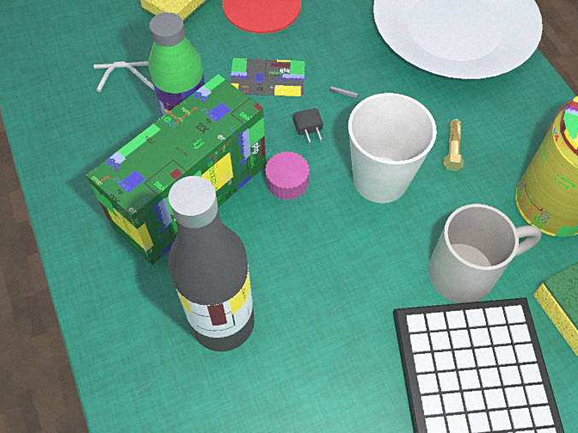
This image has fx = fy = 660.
distance between pixel <567, 230> and the cap seen at <287, 175> (centimetres) = 28.9
the card seen at <268, 76> distance from viewpoint (centimetres) = 77.9
viewer distance to pixel <159, 19> (centimetres) = 60.3
the card seen at <268, 76> → pixel <18, 132> length (centimetres) = 28.6
